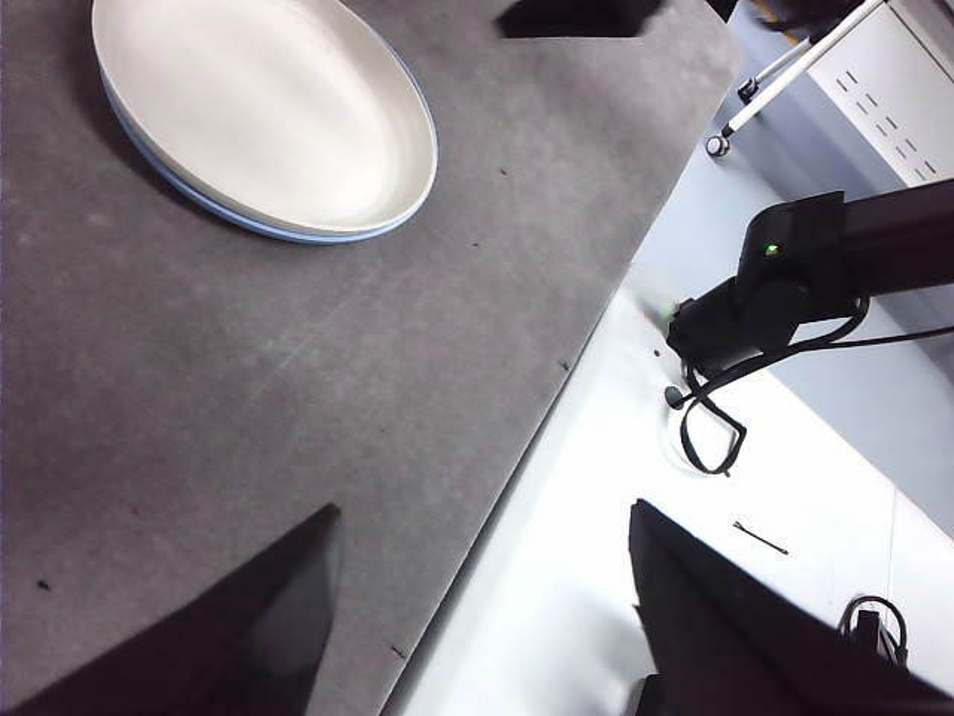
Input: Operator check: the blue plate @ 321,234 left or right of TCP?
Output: left
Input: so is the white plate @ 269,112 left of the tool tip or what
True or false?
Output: true
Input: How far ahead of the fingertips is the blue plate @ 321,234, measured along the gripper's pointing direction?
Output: 28.6cm
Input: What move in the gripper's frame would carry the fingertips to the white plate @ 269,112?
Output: 13.6cm left / 6.7cm up / 34.1cm forward
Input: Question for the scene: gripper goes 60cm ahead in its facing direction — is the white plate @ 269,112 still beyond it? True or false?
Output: false
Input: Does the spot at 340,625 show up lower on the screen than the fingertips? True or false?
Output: true
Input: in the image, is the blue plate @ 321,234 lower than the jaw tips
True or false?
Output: false
